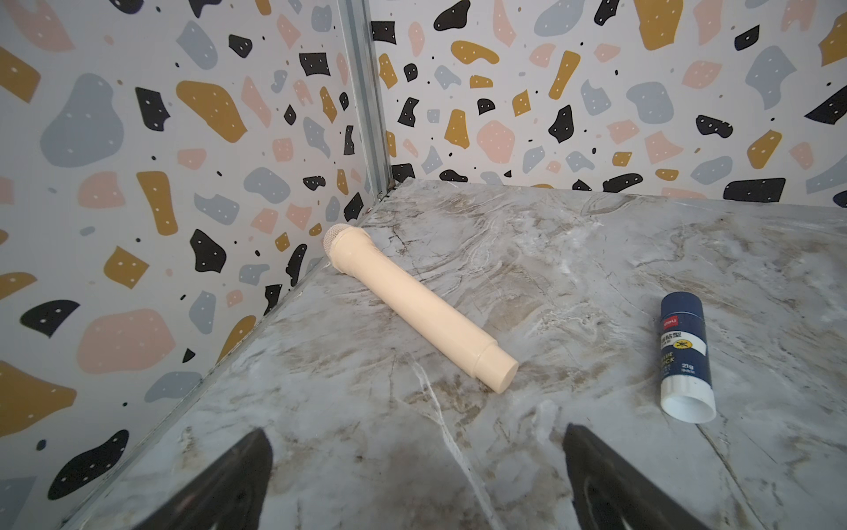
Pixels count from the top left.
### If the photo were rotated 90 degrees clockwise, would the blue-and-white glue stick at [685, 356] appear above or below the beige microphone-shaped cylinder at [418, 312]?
Below

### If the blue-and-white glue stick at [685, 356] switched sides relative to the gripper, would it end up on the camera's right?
No

